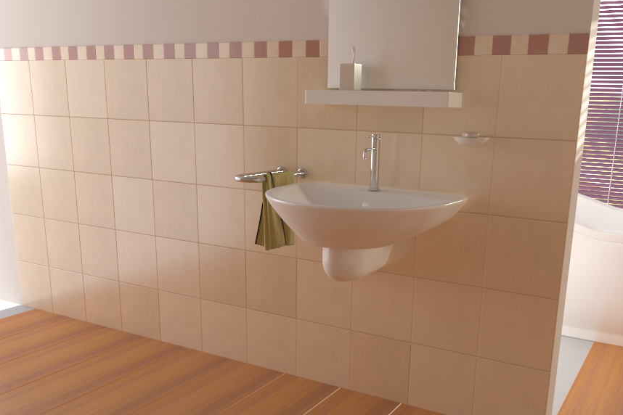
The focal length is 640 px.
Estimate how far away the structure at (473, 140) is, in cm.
219.4
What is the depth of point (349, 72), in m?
2.28
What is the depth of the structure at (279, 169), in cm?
247.7
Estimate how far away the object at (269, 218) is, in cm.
248.0
